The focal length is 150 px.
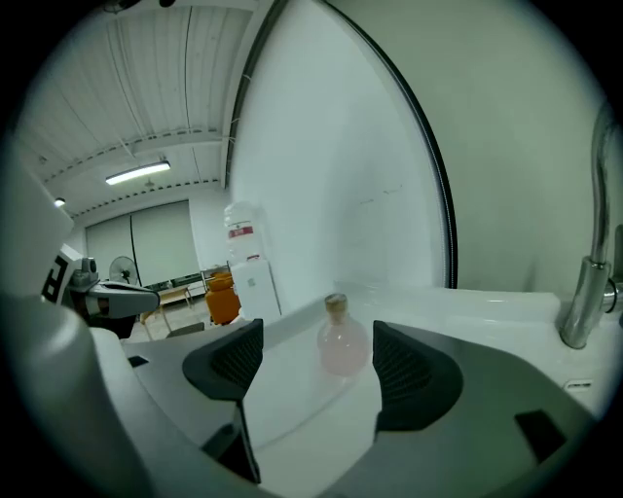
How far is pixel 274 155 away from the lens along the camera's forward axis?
28.52 inches

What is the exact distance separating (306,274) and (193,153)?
336.9 centimetres

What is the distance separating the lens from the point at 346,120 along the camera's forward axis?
309 mm

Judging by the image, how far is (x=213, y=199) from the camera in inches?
137.32

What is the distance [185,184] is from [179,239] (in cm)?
151.4

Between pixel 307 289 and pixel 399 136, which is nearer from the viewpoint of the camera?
pixel 399 136

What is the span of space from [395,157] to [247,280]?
1100mm

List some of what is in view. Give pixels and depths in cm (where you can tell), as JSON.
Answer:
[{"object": "faucet", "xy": [589, 291]}, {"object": "bottle", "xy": [342, 345], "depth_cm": 17.0}]

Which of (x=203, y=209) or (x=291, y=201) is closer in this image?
(x=291, y=201)

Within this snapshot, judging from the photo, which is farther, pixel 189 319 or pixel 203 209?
pixel 203 209

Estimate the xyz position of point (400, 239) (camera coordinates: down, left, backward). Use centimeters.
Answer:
(-1.8, -17.8, -27.5)

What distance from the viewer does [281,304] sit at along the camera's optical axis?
1.101 metres

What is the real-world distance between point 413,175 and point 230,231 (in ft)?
3.812

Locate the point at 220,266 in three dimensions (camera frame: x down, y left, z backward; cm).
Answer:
(47.5, 242.0, -344.4)

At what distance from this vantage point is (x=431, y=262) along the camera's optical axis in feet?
0.749

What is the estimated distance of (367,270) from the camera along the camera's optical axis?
363mm

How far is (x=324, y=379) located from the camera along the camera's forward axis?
0.163 m

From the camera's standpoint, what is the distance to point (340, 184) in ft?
1.256
